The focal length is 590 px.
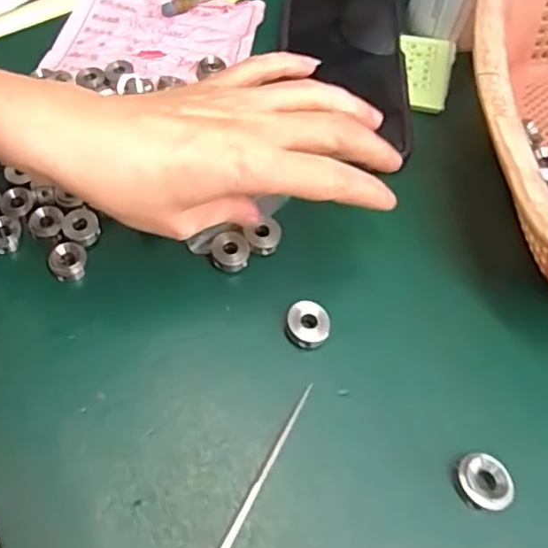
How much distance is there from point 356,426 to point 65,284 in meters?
0.153

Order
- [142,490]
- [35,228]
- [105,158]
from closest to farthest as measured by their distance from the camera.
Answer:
1. [105,158]
2. [142,490]
3. [35,228]

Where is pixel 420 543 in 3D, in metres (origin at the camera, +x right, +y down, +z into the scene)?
(0.051, 0.098, 0.275)

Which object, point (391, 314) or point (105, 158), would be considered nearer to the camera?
point (105, 158)

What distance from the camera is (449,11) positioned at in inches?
15.34

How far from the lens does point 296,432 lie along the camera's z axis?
28.5 cm

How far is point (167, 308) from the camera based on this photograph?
305 mm

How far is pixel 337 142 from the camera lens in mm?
257

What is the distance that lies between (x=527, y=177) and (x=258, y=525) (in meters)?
0.184

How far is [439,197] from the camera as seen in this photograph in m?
0.353

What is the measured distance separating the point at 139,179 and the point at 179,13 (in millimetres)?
246

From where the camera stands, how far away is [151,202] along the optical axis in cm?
22.9

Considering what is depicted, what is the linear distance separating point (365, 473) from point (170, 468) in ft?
0.267

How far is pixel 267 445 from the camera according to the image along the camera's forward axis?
28.1cm

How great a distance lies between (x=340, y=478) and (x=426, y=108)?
223mm

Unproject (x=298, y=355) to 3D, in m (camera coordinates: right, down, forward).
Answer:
(0.008, 0.034, 0.300)

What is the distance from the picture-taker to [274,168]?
233 millimetres

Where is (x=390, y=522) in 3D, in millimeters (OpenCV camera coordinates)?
(41, 93, 278)

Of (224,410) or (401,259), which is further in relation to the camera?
(401,259)

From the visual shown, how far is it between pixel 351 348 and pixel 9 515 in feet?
0.549

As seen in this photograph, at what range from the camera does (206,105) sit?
23.6 cm

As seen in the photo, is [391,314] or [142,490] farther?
[391,314]

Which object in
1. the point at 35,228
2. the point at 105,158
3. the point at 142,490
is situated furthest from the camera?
the point at 35,228
